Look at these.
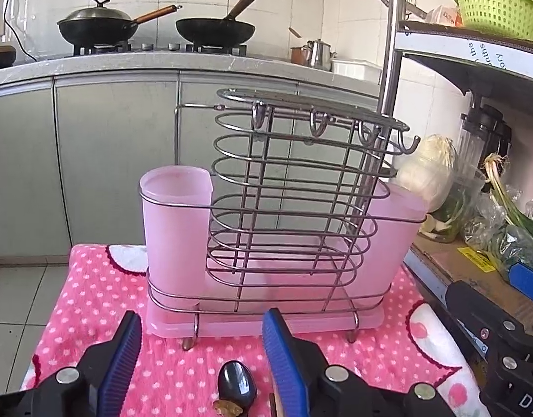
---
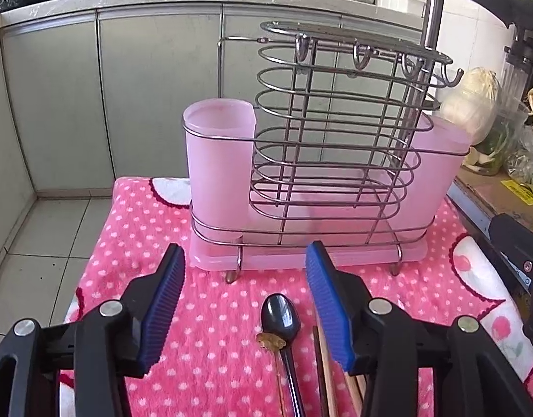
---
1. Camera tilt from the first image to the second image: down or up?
down
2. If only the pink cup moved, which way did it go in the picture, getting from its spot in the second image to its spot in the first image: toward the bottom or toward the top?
toward the bottom
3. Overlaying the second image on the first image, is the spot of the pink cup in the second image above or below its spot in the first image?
above
